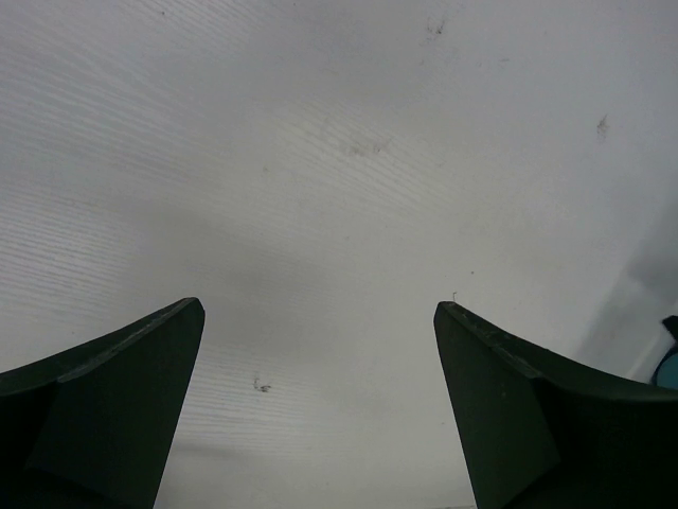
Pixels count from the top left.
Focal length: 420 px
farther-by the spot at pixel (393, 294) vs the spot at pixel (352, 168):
0.057 m.
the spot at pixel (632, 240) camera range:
0.437 m.
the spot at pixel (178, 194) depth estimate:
0.232 m.
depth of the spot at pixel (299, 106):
0.240 m.
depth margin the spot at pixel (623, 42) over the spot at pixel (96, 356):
0.234 m.
